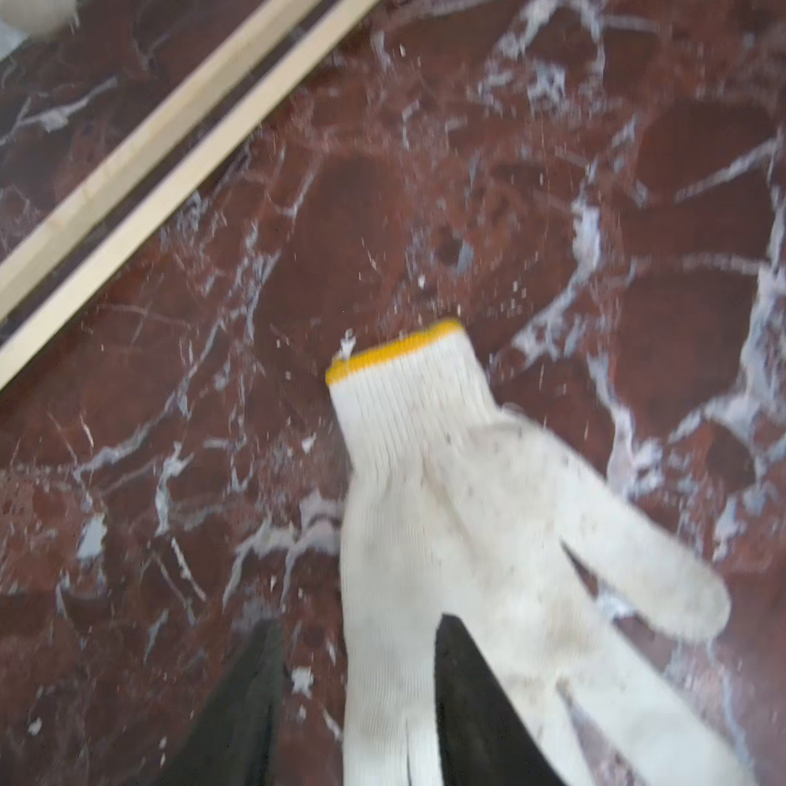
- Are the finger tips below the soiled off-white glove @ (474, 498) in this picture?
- yes
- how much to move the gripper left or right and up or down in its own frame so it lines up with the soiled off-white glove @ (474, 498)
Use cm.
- 5.0 cm right, then 3.4 cm down
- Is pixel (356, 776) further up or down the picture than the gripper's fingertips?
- down
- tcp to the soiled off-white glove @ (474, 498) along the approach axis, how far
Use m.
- 0.085 m
